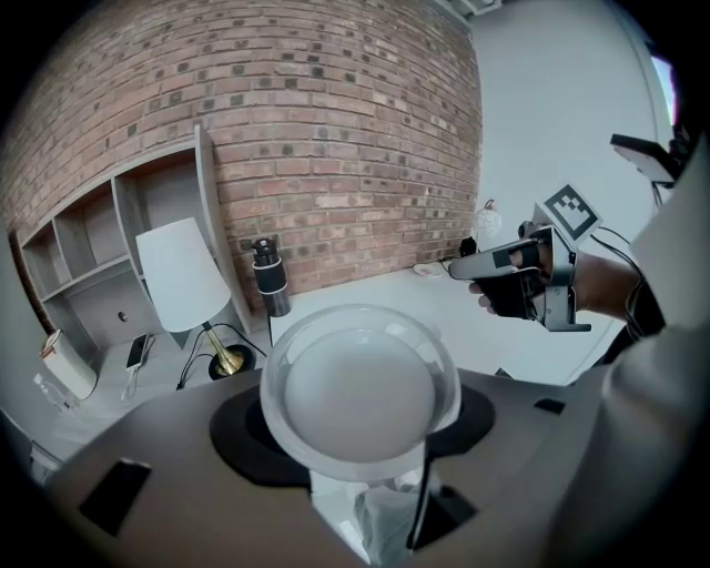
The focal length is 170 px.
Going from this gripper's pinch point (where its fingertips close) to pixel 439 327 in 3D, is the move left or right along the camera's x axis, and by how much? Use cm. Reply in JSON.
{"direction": "right", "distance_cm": 26.3}

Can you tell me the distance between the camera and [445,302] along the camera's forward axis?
2.004ft

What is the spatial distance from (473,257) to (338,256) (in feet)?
1.746

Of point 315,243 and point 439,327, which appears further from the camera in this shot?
point 315,243

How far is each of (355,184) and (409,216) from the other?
315 mm

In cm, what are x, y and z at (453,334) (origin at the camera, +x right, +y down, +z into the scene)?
(30.4, 16.7, 46.1)

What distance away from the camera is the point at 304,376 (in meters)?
0.084

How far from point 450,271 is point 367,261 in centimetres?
54.4

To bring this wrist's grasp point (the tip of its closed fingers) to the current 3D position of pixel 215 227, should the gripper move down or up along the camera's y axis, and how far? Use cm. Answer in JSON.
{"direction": "up", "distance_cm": 19.0}

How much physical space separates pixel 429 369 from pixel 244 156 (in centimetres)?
62.6

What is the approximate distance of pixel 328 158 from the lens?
1.586 ft

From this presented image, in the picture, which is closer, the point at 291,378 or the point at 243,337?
the point at 291,378

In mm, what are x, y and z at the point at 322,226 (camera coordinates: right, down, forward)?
(-117, -195, 584)

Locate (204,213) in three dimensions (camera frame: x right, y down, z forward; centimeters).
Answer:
(-35.0, -15.7, 29.8)

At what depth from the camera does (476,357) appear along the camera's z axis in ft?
1.236

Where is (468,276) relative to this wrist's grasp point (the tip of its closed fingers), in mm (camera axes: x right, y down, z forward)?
(136, -58, 77)

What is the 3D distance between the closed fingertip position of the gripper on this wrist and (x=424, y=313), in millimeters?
506

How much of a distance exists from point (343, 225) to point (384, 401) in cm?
60.9

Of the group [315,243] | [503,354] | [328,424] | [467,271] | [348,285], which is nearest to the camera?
[328,424]

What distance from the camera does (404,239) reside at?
0.783 metres

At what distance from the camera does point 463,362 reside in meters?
0.370

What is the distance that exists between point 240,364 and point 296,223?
1.508 feet

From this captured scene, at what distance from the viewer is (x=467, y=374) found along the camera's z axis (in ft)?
0.255

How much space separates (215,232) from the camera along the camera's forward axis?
0.345 meters

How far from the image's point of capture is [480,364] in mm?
356

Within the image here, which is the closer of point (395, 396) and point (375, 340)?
point (395, 396)

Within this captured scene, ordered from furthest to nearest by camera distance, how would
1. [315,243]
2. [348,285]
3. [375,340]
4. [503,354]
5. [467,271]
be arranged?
[348,285] → [315,243] → [503,354] → [467,271] → [375,340]
